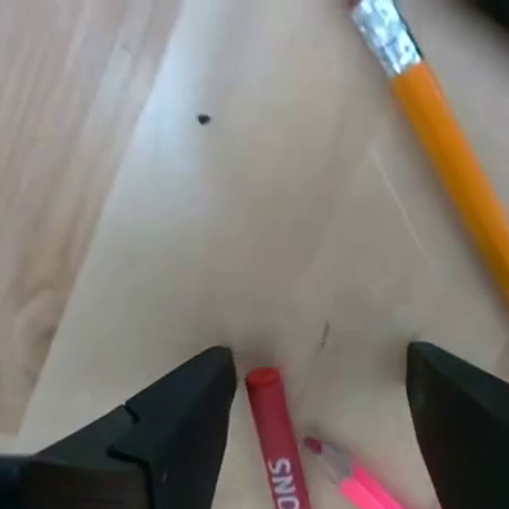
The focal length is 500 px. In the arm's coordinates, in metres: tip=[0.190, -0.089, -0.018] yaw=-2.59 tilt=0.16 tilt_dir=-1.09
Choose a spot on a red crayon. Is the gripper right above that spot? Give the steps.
Red crayon: at (278, 468)
Spot straight below the gripper: (321, 366)
Gap right in the image ~ -0.009 m
Gap up in the image ~ -0.020 m
Image right, in the arm's axes = (cos(yaw), sin(yaw)) = (cos(-2.59), sin(-2.59)) = (-0.852, -0.524)
Image up, in the arm's axes = (-sin(yaw), cos(yaw)) = (0.524, -0.852)
Move = gap right * image right + gap up * image up = -0.009 * (-0.852, -0.524) + (-0.020) * (0.524, -0.852) = (-0.003, 0.022) m
Target = tip + move = (0.190, -0.089) + (-0.003, 0.022) = (0.187, -0.067) m
Length of the move = sqrt((-0.003)**2 + 0.022**2) = 0.022 m
Lined up (within 0.02 m)? 0.022 >= 0.02, so no
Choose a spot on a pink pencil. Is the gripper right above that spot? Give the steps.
Pink pencil: at (376, 502)
Spot straight below the gripper: (321, 366)
Gap right in the image ~ 0.012 m
Gap up in the image ~ -0.030 m
Image right, in the arm's axes = (cos(yaw), sin(yaw)) = (cos(-2.59), sin(-2.59)) = (-0.852, -0.524)
Image up, in the arm's axes = (-sin(yaw), cos(yaw)) = (0.524, -0.852)
Move = gap right * image right + gap up * image up = 0.012 * (-0.852, -0.524) + (-0.030) * (0.524, -0.852) = (-0.026, 0.019) m
Target = tip + move = (0.190, -0.089) + (-0.026, 0.019) = (0.164, -0.070) m
Length of the move = sqrt((-0.026)**2 + 0.019**2) = 0.032 m
Lined up (within 0.02 m)? 0.032 >= 0.02, so no
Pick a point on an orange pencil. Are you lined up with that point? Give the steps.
Orange pencil: at (479, 207)
Spot straight below the gripper: (321, 366)
Gap right in the image ~ 0.030 m
Gap up in the image ~ 0.035 m
Image right, in the arm's axes = (cos(yaw), sin(yaw)) = (cos(-2.59), sin(-2.59)) = (-0.852, -0.524)
Image up, in the arm's axes = (-sin(yaw), cos(yaw)) = (0.524, -0.852)
Move = gap right * image right + gap up * image up = 0.030 * (-0.852, -0.524) + 0.035 * (0.524, -0.852) = (-0.007, -0.046) m
Target = tip + move = (0.190, -0.089) + (-0.007, -0.046) = (0.183, -0.135) m
Length of the move = sqrt((-0.007)**2 + (-0.046)**2) = 0.047 m
Lined up (within 0.02 m)? 0.047 >= 0.02, so no
